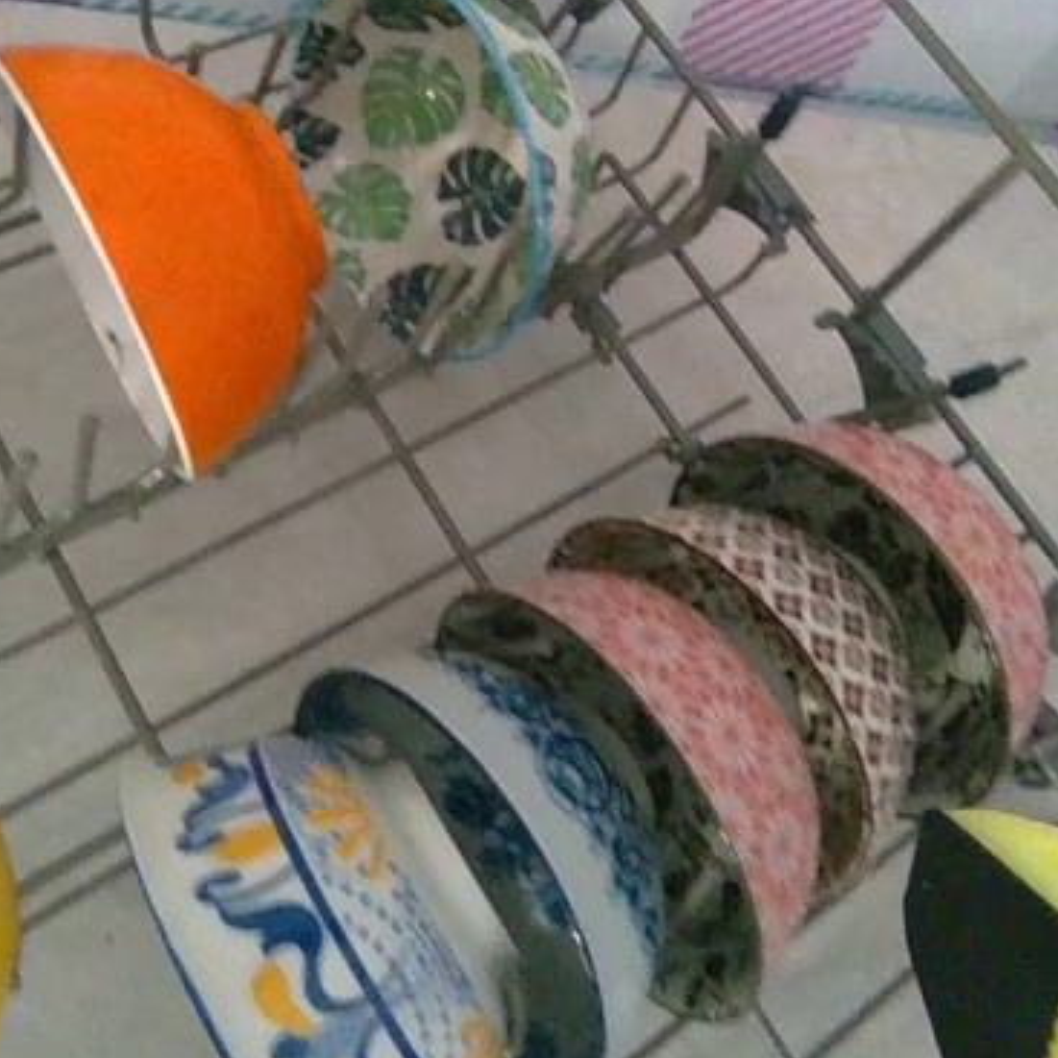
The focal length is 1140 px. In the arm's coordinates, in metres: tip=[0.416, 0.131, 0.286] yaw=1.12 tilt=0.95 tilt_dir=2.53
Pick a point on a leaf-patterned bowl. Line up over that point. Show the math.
Leaf-patterned bowl: pixel (430, 157)
Going straight down, the gripper lands at: (309, 962)
Gap right in the image ≈ 0.036 m
Gap up in the image ≈ 0.258 m
Image right, in the arm's axes = (cos(yaw), sin(yaw)) = (cos(1.12), sin(1.12)) = (0.436, 0.900)
Image up, in the arm's axes = (-sin(yaw), cos(yaw)) = (-0.900, 0.436)
Move = gap right · image right + gap up · image up = 0.036 · (0.436, 0.900) + 0.258 · (-0.900, 0.436) = (-0.217, 0.145) m
Target = tip + move = (0.416, 0.131) + (-0.217, 0.145) = (0.199, 0.276) m
Distance to move = √((-0.217)² + 0.145²) = 0.261 m
Lined up before the move (within 0.02 m)? 0.261 ≥ 0.02, so no
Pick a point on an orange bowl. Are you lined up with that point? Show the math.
Orange bowl: pixel (159, 226)
Going straight down, the gripper lands at: (309, 962)
Gap right in the image ≈ -0.042 m
Gap up in the image ≈ 0.143 m
Image right, in the arm's axes = (cos(yaw), sin(yaw)) = (cos(1.12), sin(1.12)) = (0.436, 0.900)
Image up, in the arm's axes = (-sin(yaw), cos(yaw)) = (-0.900, 0.436)
Move = gap right · image right + gap up · image up = -0.042 · (0.436, 0.900) + 0.143 · (-0.900, 0.436) = (-0.147, 0.025) m
Target = tip + move = (0.416, 0.131) + (-0.147, 0.025) = (0.269, 0.156) m
Distance to move = √((-0.147)² + 0.025²) = 0.149 m
Lined up (within 0.02 m)? 0.149 ≥ 0.02, so no
